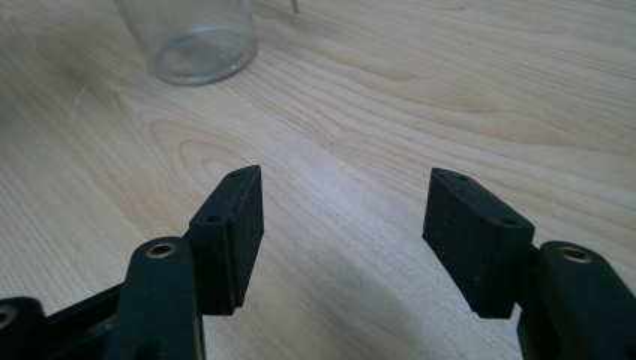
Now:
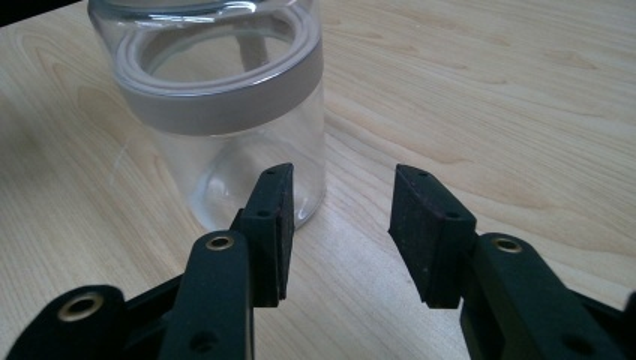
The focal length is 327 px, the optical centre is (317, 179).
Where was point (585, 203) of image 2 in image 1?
[529, 105]
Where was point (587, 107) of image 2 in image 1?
[540, 25]
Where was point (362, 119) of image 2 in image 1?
[320, 48]
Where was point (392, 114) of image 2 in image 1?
[349, 42]
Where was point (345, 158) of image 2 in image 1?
[302, 81]
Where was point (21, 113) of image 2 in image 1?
out of view
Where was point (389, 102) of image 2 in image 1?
[347, 32]
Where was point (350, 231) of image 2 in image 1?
[302, 142]
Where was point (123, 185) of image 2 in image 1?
[84, 118]
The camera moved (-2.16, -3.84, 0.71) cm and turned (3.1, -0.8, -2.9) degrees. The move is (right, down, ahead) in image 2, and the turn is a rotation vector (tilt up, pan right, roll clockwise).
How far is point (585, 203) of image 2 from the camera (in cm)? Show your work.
In image 1: (529, 105)
Lens distortion: small
Without the rotation = (529, 105) rotated by (-3.1, 0.8, 2.9) degrees = (536, 134)
Parallax in y = 134 − 203 = -69 px
Pixels from centre = 134 − 179 = -45 px
Depth = (focal length × move down − pixels from centre × move ahead) ÷ parallax = (327 × (-3.84) − (-45) × 0.71) ÷ (-69) = (-1255.68 − (-31.95)) ÷ (-69) = -1223.73 ÷ (-69) = 17.7 cm
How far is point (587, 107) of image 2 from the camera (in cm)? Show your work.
In image 1: (540, 25)
Lens distortion: small
Without the rotation = (540, 25) rotated by (-3.1, 0.8, 2.9) degrees = (549, 56)
Parallax in y = 56 − 107 = -51 px
Pixels from centre = 56 − 179 = -123 px
Depth = (focal length × move down − pixels from centre × move ahead) ÷ parallax = (327 × (-3.84) − (-123) × 0.71) ÷ (-51) = (-1255.68 − (-87.33)) ÷ (-51) = -1168.35 ÷ (-51) = 22.9 cm
